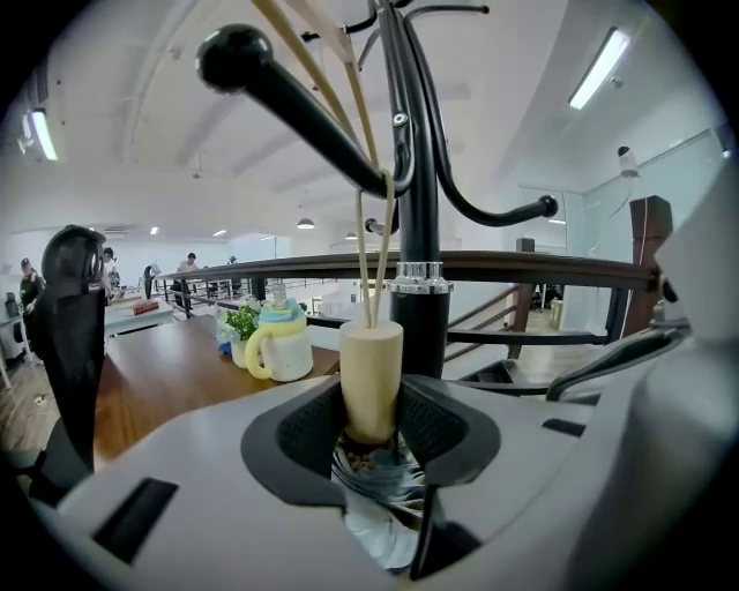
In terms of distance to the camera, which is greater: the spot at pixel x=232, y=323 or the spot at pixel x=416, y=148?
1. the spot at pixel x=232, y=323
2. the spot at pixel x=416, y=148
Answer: 1.
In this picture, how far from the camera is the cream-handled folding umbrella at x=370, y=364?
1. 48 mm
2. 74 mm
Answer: 2.
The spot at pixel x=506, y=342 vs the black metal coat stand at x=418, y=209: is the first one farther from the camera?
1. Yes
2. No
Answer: 1.
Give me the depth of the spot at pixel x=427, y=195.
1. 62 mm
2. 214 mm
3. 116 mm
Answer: 3.
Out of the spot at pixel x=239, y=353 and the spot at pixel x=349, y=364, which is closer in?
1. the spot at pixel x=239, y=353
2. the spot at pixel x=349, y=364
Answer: 2.
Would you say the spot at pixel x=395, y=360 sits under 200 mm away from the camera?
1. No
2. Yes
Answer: 2.
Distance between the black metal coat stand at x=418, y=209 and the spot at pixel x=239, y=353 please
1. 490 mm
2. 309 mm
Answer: 1.
